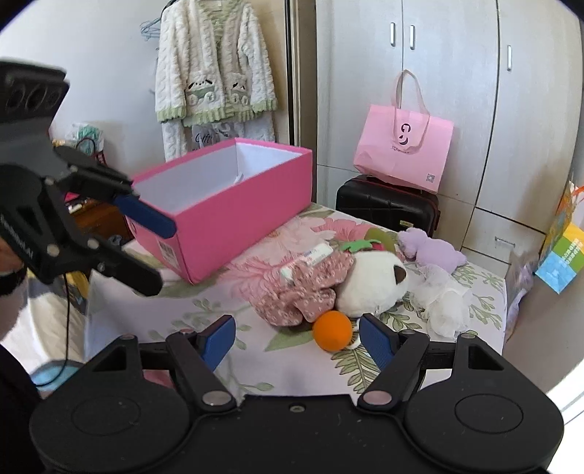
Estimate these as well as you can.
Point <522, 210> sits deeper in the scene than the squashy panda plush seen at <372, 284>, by 482 millimeters.
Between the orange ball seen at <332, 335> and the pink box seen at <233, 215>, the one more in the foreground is the orange ball.
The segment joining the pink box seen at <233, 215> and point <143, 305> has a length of 173 millimeters.
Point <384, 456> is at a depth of 40 millimeters.
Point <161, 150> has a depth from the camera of 1485 millimeters.
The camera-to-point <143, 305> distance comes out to 314 millimeters.
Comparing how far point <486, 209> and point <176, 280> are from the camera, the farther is point <486, 209>.
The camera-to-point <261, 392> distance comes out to 233 millimeters.
